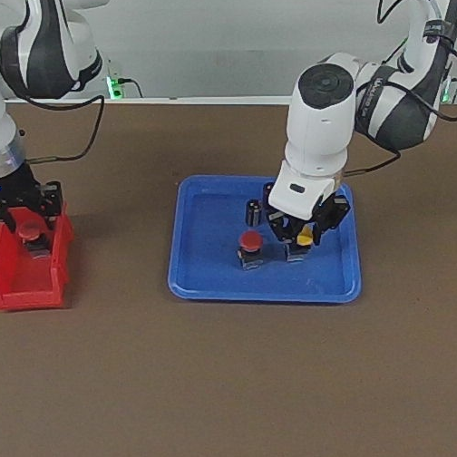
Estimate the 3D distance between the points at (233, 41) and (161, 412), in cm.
133.7
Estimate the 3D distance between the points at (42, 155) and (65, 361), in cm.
45.3
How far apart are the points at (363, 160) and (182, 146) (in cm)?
37.8
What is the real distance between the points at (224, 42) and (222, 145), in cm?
81.4
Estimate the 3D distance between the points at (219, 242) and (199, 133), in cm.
28.2
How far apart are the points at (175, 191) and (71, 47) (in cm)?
38.5
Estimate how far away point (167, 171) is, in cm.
113.3
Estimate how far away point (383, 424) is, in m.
0.85
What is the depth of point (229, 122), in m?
1.21
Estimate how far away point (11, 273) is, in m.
0.97
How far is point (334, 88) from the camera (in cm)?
68.3
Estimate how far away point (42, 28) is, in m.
0.75
